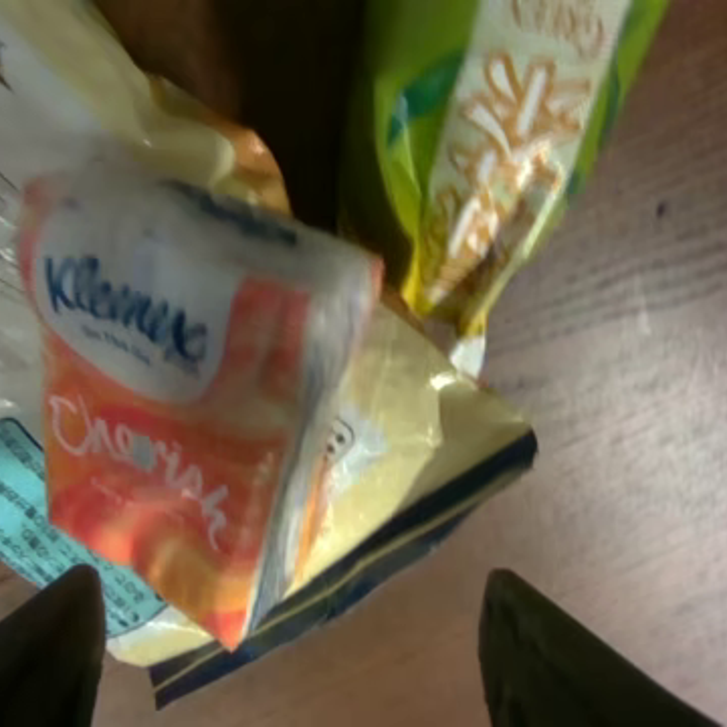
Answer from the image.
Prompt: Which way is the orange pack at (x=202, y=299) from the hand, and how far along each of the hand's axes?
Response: Left: 0.012 meters; up: 0.041 meters; forward: 0.014 meters.

